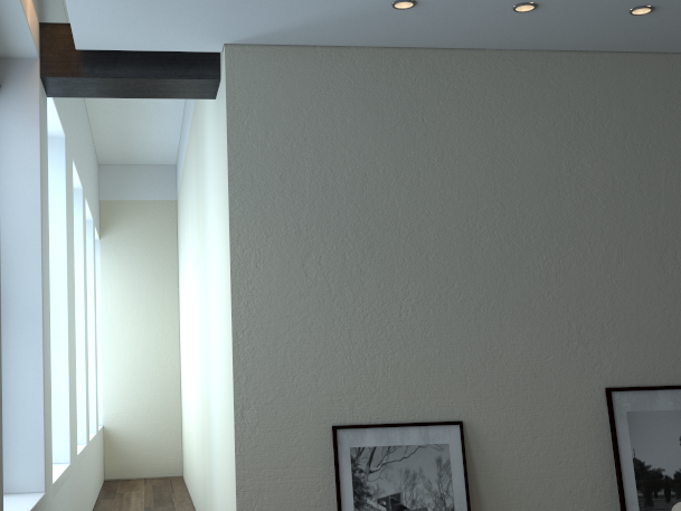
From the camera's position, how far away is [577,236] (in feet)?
18.1

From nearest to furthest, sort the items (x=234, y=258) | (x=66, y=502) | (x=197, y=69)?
(x=234, y=258) < (x=197, y=69) < (x=66, y=502)

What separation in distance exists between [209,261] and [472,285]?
207 cm

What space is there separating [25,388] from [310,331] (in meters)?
1.53

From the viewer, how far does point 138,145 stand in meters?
11.5

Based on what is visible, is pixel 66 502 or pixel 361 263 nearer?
pixel 361 263

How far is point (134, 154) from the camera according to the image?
12.0m

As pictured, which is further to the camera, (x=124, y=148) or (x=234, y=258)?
(x=124, y=148)

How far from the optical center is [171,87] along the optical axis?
5.63 m

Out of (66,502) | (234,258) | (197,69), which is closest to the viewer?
(234,258)

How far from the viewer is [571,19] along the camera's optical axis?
5.13 m

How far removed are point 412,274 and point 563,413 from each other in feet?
3.64

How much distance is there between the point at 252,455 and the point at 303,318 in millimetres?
758

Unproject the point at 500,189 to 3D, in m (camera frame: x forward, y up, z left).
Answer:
(5.45, 0.35, -0.86)

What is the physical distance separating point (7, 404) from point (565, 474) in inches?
118

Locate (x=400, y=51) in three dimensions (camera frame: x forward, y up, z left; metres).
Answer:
(5.43, 1.09, -0.32)

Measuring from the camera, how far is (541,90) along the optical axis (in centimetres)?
556

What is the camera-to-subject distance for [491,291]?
17.6ft

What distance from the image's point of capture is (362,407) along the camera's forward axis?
16.9ft

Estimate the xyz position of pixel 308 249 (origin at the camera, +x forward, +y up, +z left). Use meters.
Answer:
(5.20, 0.03, 0.17)

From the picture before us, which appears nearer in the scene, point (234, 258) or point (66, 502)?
point (234, 258)

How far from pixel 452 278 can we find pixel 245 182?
1213mm

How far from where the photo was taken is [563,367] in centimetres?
540
